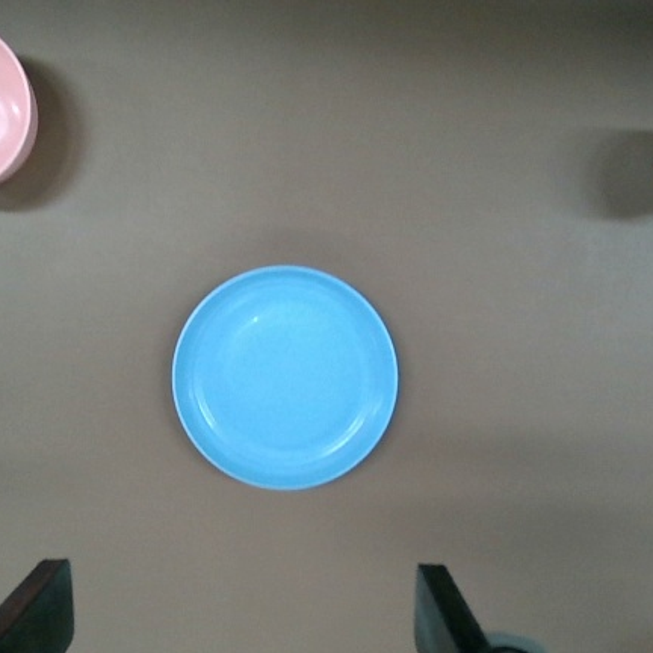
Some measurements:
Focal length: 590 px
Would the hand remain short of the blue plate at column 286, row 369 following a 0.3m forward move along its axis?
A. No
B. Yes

B

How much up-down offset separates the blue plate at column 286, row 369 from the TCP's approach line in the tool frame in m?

0.013m up

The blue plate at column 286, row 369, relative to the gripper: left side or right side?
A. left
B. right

B

